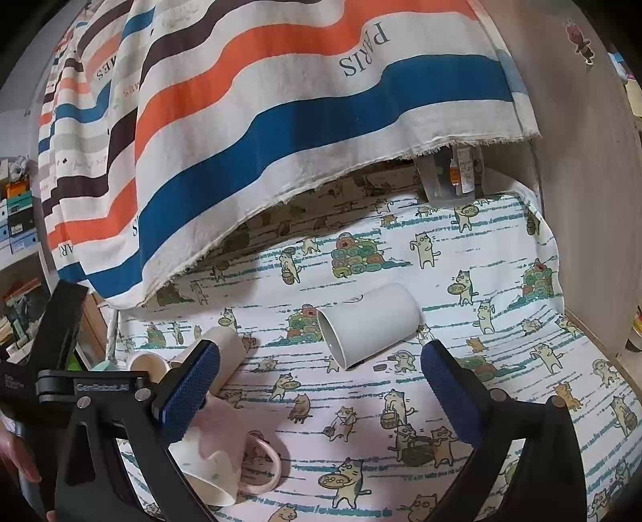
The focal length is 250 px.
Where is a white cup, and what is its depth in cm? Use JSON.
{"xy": [367, 329], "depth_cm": 26.3}
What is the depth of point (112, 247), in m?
0.399
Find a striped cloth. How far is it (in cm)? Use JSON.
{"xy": [281, 121], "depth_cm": 23.9}
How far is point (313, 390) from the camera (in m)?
0.269
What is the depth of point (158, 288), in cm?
32.6
